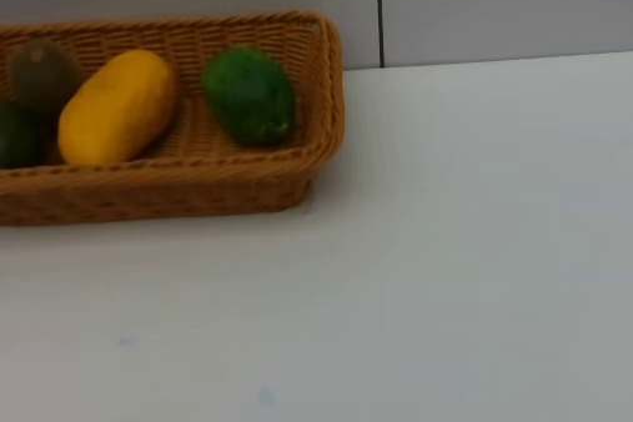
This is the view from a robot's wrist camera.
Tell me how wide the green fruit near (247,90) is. Something like 2.5 in.
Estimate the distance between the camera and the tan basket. Roughly 19.2 in.
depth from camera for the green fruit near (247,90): Looks like 22.0 in.
